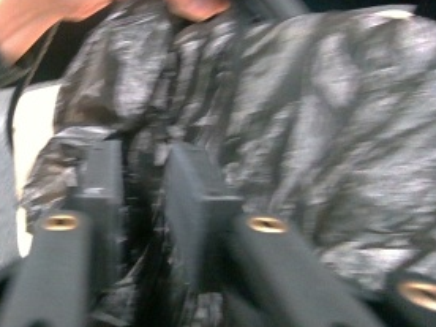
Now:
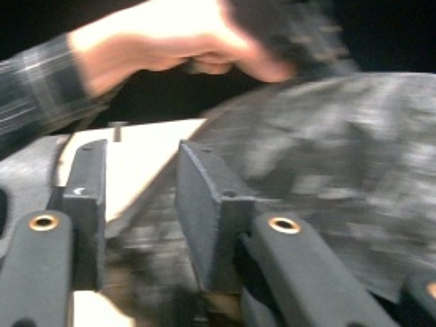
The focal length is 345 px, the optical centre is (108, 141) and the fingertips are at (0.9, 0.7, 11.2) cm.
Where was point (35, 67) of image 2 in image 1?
out of view
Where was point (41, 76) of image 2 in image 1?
out of view
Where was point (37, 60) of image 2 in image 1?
out of view
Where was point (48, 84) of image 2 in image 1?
out of view
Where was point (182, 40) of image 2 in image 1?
out of view
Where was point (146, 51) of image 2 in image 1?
[56, 0]
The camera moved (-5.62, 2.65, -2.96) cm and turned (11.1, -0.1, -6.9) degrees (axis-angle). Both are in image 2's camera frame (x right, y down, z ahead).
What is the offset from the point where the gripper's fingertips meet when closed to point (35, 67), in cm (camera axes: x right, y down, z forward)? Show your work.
In image 1: out of view, so can't triangulate
Depth ≈ 30.0 cm
Right of the camera = (x − centre x) × depth ÷ focal length = (35 − 108) × 30.0 ÷ 345 = -6.3 cm
Down from the camera = (y − centre y) × depth ÷ focal length = (67 − 141) × 30.0 ÷ 345 = -6.4 cm
From the fingertips = (right, down, depth) − fingertips = (-6.3, -6.4, 30.0) − (0.9, 0.7, 11.2) = (-7.2, -7.1, 18.8) cm
Between the fingers? no
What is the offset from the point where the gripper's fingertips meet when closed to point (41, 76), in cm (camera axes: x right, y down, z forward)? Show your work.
In image 1: out of view, so can't triangulate
Depth ≈ 29.9 cm
Right of the camera = (x − centre x) × depth ÷ focal length = (41 − 108) × 29.9 ÷ 345 = -5.8 cm
Down from the camera = (y − centre y) × depth ÷ focal length = (76 − 141) × 29.9 ÷ 345 = -5.6 cm
From the fingertips = (right, down, depth) − fingertips = (-5.8, -5.6, 29.9) − (0.9, 0.7, 11.2) = (-6.7, -6.3, 18.7) cm
Between the fingers? no
